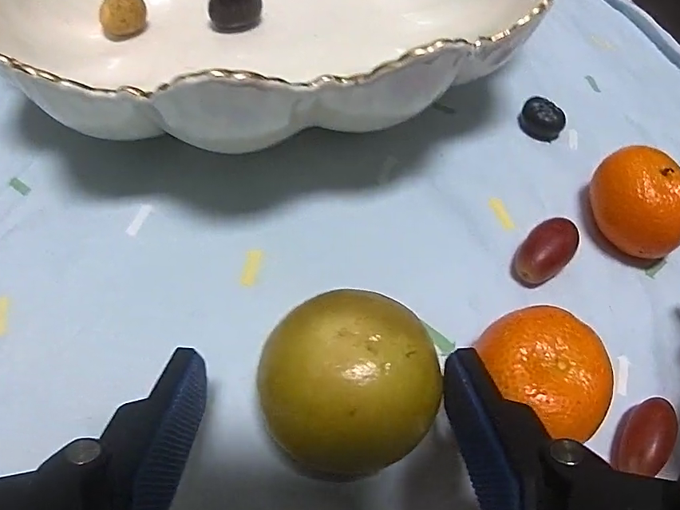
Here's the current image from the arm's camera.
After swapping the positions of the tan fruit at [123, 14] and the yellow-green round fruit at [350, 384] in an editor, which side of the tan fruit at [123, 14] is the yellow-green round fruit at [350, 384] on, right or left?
Left.
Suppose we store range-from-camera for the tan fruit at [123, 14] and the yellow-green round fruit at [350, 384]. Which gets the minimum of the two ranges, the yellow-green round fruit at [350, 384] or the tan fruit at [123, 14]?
The yellow-green round fruit.
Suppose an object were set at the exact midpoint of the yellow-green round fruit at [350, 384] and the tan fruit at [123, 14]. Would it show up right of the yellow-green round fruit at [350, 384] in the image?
No.
